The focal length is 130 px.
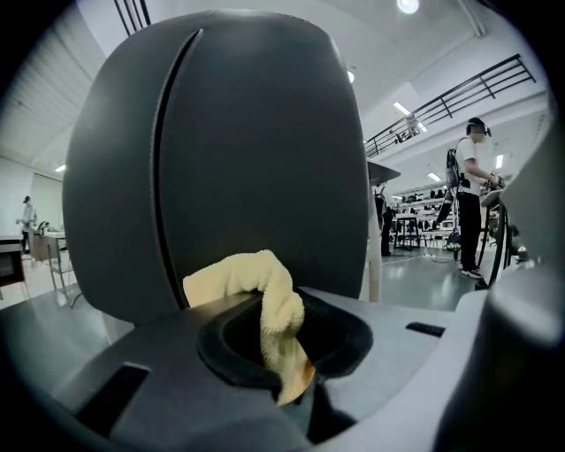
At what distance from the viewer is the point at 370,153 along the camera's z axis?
424.8cm

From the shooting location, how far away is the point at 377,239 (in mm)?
453

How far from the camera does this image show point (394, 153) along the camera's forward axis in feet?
9.687

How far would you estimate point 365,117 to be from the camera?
14.159 ft

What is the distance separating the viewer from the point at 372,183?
0.503m

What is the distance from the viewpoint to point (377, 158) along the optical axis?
3.516 m

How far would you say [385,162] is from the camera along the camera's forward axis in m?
3.370

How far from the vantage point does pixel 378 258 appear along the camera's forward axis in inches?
17.60
